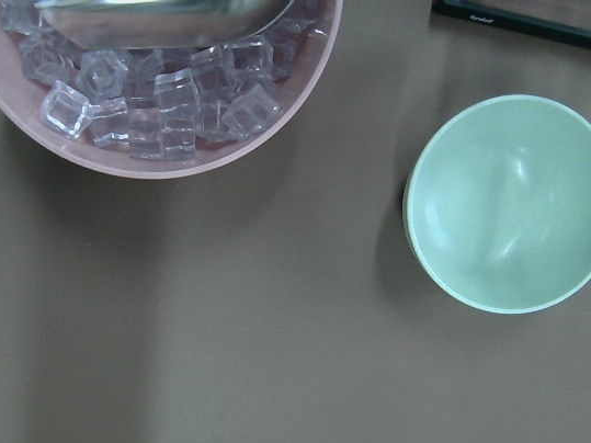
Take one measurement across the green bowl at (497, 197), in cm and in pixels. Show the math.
Actual size ~ 13.3 cm
Opposite edges: (497, 98), (497, 311)
Size in pixels = 311 - 98 = 213 px
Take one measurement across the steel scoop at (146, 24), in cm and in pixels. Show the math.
Actual size ~ 11.8 cm
Opposite edges: (50, 24), (270, 24)
Size in pixels = 270 - 50 = 220 px
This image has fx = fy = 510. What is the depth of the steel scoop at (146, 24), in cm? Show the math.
Distance from the camera = focal length * actual size / size in pixels = 510 * 11.8 / 220 = 27.4 cm
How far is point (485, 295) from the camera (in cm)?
33.6
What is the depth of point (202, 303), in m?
0.367
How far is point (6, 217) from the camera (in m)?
0.359
